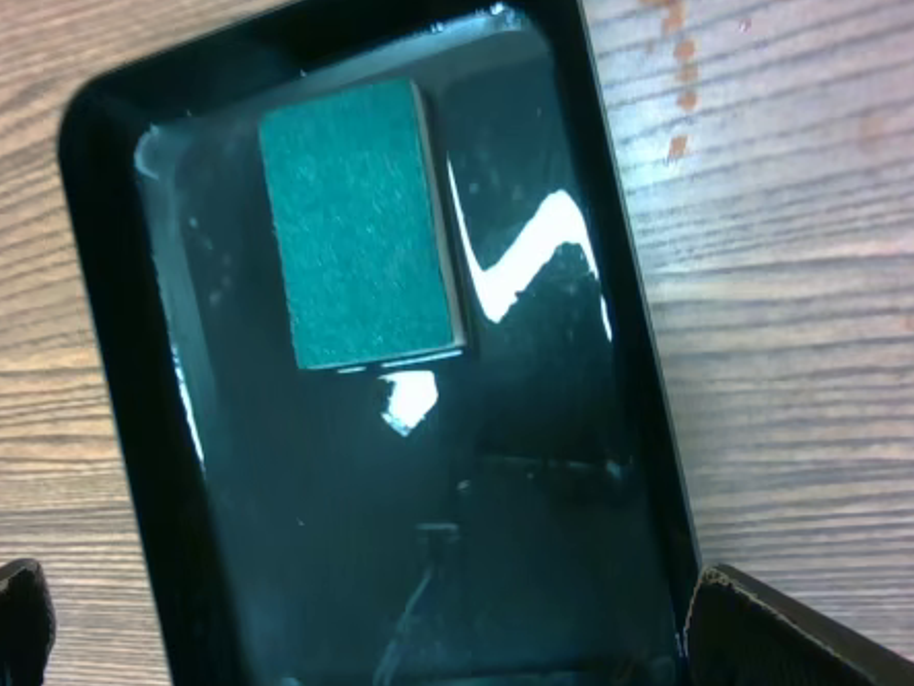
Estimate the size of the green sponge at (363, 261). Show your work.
Real size ~ 9.1 cm
Opposite edges: (335, 96), (381, 362)
Size in the image = sqrt((381 - 335)**2 + (362 - 96)**2) = 270 px
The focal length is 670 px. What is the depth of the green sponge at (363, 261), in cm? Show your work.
Depth = focal length * real size / size in the image = 670 * 9.1 / 270 = 22.6 cm
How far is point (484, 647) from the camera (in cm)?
25.4
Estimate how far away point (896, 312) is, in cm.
21.1
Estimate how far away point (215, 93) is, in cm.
26.0
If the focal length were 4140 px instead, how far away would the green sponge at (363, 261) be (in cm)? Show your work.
Depth = focal length * real size / size in the image = 4140 * 9.1 / 270 = 139.5 cm
